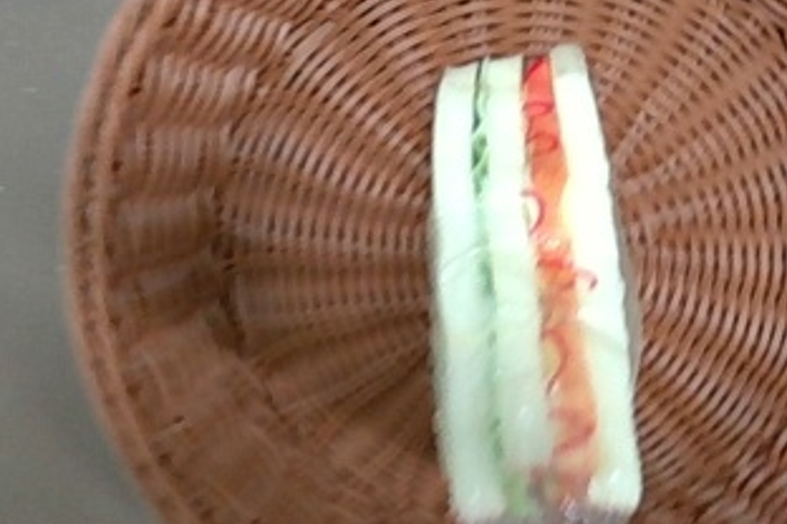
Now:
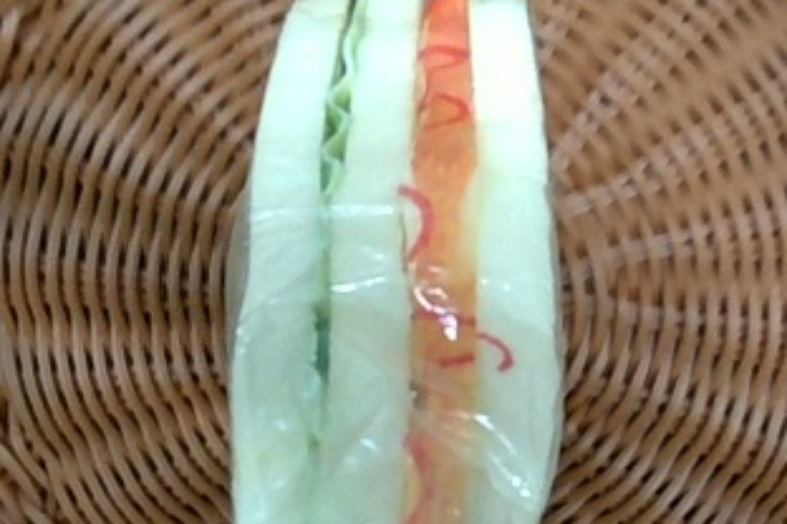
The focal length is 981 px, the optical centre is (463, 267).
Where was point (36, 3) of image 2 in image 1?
[266, 65]
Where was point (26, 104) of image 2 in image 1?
[259, 131]
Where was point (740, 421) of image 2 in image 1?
[743, 328]
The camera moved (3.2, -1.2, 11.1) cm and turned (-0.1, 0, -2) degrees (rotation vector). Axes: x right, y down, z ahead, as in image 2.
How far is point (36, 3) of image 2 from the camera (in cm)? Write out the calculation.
Match in image 1: (266, 65)
Lens distortion: small
With the camera's turn undone = (266, 65) rotated by (0.1, 0, 2) degrees = (273, 56)
Disparity in x = 273 − 36 = 237 px
Pixels from centre = 273 − 463 = -190 px
Depth = (focal length × move right − pixels from centre × move ahead) ÷ disparity = (981 × 3.2 − (-190) × 11.1) ÷ 237 = (3139.2 − (-2109)) ÷ 237 = 5248.2 ÷ 237 = 22.1 cm
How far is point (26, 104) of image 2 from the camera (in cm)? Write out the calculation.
Match in image 1: (259, 131)
Lens distortion: small
With the camera's turn undone = (259, 131) rotated by (0.1, 0, 2) degrees = (264, 122)
Disparity in x = 264 − 26 = 238 px
Pixels from centre = 264 − 463 = -199 px
Depth = (focal length × move right − pixels from centre × move ahead) ÷ disparity = (981 × 3.2 − (-199) × 11.1) ÷ 238 = (3139.2 − (-2208.9)) ÷ 238 = 5348.1 ÷ 238 = 22.5 cm
